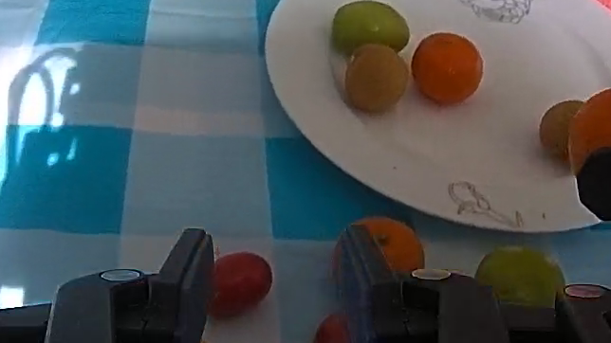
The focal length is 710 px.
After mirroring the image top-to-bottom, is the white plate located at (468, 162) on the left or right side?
right
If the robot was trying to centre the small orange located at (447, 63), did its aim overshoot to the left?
yes
